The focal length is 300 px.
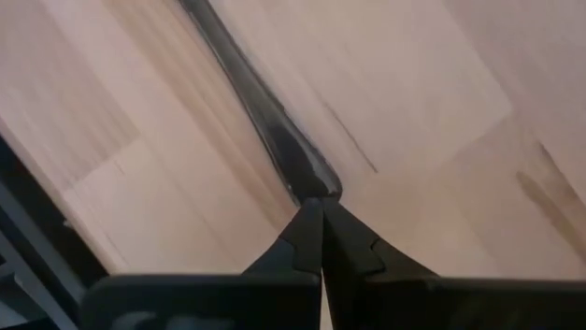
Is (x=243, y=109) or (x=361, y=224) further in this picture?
(x=243, y=109)

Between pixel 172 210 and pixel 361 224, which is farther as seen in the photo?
pixel 172 210

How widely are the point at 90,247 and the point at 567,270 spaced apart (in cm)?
21.0

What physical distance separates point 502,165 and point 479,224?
0.092 ft

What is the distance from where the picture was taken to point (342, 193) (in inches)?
5.14

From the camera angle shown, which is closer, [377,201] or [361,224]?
[361,224]

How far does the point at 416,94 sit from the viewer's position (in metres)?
0.130

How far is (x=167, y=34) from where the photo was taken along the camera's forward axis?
4.97 inches

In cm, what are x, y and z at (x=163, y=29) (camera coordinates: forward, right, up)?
(12.6, -5.5, 5.7)

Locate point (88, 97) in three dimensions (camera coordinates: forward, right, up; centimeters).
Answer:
(12.6, -8.6, 2.8)

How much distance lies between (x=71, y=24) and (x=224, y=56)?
6.5cm

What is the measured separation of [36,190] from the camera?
126 millimetres

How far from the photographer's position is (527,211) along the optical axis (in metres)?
0.133

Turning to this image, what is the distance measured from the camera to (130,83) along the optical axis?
127 mm

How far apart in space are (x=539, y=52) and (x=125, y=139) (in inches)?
7.16

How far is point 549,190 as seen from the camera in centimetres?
13.2

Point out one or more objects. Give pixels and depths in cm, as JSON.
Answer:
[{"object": "dark knife", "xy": [259, 119], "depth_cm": 12.8}]

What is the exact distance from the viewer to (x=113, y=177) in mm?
128
